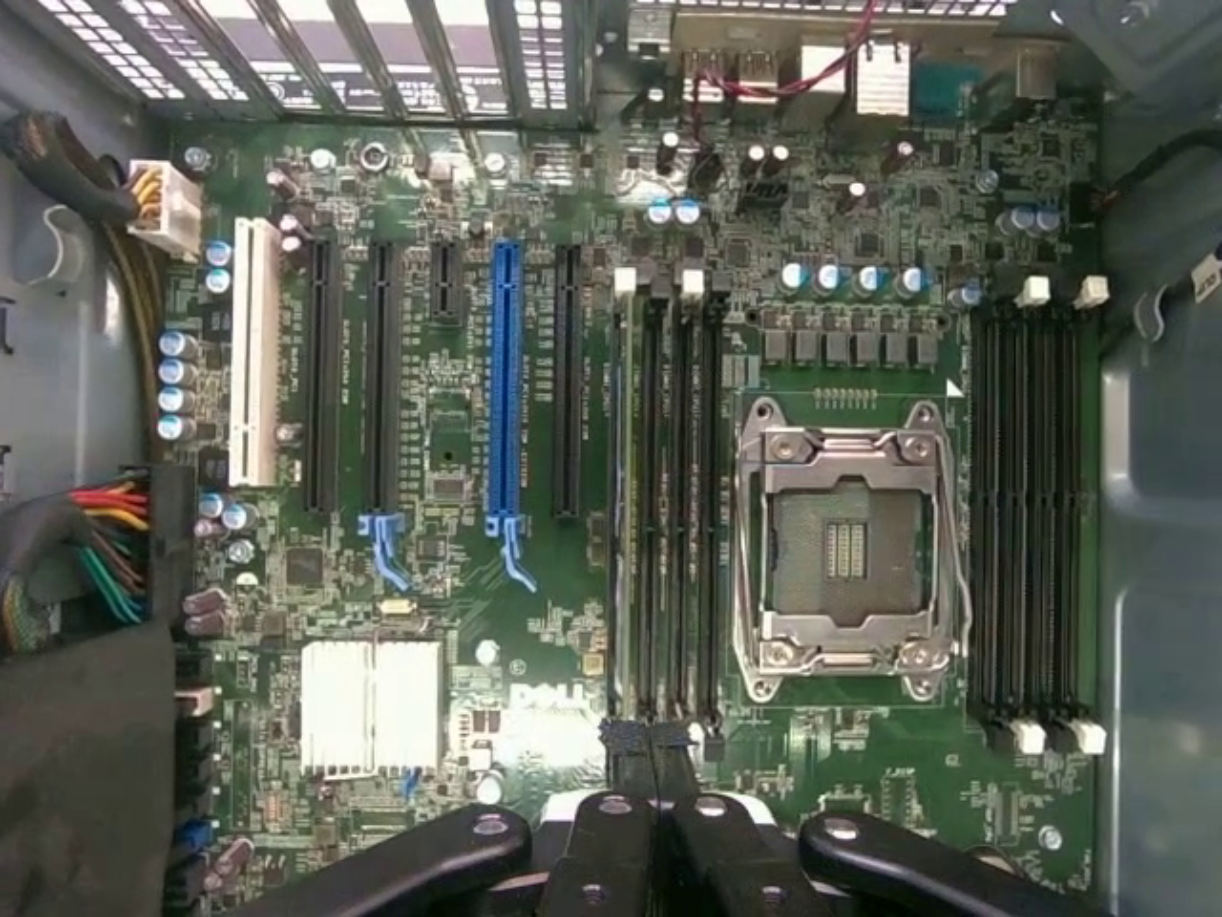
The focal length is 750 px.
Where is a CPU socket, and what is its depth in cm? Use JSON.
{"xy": [846, 549], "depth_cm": 25.7}
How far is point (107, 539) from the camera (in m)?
0.22
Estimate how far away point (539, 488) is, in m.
0.26
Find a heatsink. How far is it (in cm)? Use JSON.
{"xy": [371, 696], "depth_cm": 24.5}
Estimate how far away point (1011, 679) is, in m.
0.26
